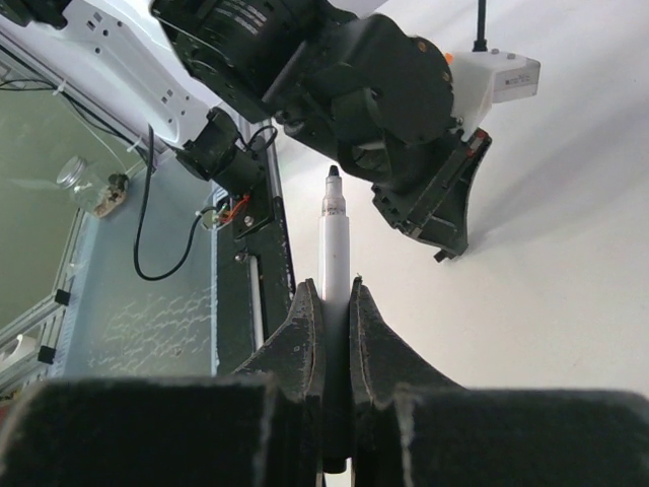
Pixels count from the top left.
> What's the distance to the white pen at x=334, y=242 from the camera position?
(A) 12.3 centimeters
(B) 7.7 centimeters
A
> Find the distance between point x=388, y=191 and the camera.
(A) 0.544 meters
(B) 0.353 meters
B
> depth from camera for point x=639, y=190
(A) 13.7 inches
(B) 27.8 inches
A
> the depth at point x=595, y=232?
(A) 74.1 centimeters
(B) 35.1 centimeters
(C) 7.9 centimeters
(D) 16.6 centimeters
B
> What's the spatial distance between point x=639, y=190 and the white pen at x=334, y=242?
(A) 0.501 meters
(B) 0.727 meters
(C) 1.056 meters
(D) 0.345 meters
D
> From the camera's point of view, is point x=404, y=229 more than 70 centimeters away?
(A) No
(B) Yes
A
